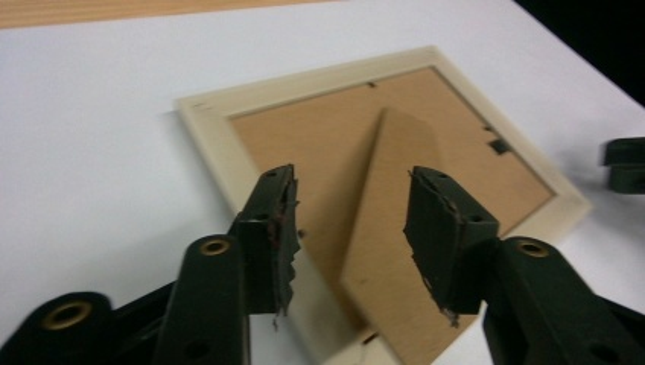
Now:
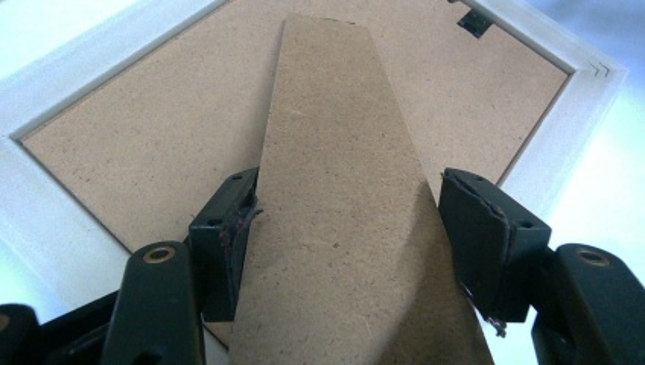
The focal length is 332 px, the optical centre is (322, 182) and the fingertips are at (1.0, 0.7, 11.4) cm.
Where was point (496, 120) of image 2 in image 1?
[500, 206]
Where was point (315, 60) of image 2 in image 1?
[401, 135]
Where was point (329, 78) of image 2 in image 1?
[407, 147]
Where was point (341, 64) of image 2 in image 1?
[415, 142]
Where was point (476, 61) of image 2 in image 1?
[495, 169]
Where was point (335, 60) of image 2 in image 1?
[412, 139]
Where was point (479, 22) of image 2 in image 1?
[502, 147]
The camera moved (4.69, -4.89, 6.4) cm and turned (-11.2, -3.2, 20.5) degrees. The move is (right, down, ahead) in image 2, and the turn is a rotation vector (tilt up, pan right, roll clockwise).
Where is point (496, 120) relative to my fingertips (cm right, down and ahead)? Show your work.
In image 1: (500, 206)
Lens distortion: small
With the camera's turn undone = (500, 206) rotated by (11.2, 3.2, -20.5) degrees = (514, 71)
Parallax in y = 71 - 120 = -49 px
Pixels from centre = 71 - 182 = -111 px
Depth = (focal length × move down - pixels from centre × move ahead) / parallax = (332 × (-4.89) - (-111) × 6.4) / (-49) = (-1623.48 - (-710.4)) / (-49) = -913.08 / (-49) = 18.6 cm
Right of the camera = (x - centre x) × depth / focal length = (496 - 322) × 18.6 / 332 = 9.7 cm
Down from the camera = (y - centre y) × depth / focal length = (120 - 182) × 18.6 / 332 = -3.5 cm
Offset = (right, down, depth) - fingertips = (9.7, -3.5, 18.6) - (1.0, 0.7, 11.4) = (8.7, -4.2, 7.2) cm
Between the fingers? no
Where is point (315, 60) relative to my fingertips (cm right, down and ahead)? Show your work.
In image 1: (401, 135)
Lens distortion: small
With the camera's turn undone = (401, 135) rotated by (11.2, 3.2, -20.5) degrees = (390, 36)
Parallax in x = 390 - 315 = 75 px
Pixels from centre = 390 - 322 = 68 px
Depth = (focal length × move right - pixels from centre × move ahead) / parallax = (332 × 4.69 - 68 × 6.4) / 75 = (1557.08 - 435.2) / 75 = 1121.88 / 75 = 15.0 cm
Right of the camera = (x - centre x) × depth / focal length = (315 - 322) × 15.0 / 332 = -0.3 cm
Down from the camera = (y - centre y) × depth / focal length = (60 - 182) × 15.0 / 332 = -5.5 cm
Offset = (right, down, depth) - fingertips = (-0.3, -5.5, 15.0) - (1.0, 0.7, 11.4) = (-1.3, -6.2, 3.6) cm
Between the fingers? no
